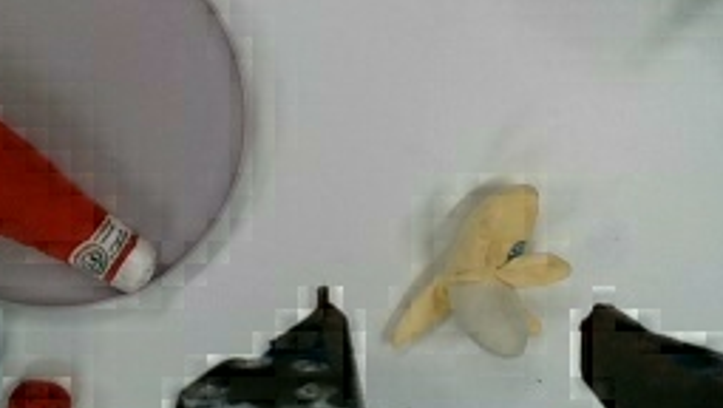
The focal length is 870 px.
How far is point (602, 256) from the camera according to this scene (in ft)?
1.938

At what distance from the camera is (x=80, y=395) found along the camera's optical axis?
22.39 inches

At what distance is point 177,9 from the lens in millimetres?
568

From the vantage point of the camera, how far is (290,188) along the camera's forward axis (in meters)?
0.578

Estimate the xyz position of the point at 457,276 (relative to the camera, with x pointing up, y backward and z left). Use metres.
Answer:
(-0.047, -0.575, -0.063)

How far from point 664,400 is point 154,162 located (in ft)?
1.501

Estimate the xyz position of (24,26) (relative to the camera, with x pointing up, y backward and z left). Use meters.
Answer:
(0.116, -0.558, 0.221)

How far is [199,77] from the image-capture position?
1.868ft

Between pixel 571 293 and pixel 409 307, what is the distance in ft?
0.351

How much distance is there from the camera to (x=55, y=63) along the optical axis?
1.840 feet

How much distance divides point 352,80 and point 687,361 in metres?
0.454

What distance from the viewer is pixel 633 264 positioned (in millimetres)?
592

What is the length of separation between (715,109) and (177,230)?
0.365 metres

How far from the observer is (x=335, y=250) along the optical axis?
57.8 cm

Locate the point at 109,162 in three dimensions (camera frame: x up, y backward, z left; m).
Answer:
(0.027, -0.563, 0.165)

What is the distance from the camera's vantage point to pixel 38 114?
560 millimetres

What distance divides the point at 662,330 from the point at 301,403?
1.711ft

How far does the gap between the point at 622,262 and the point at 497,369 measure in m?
0.109
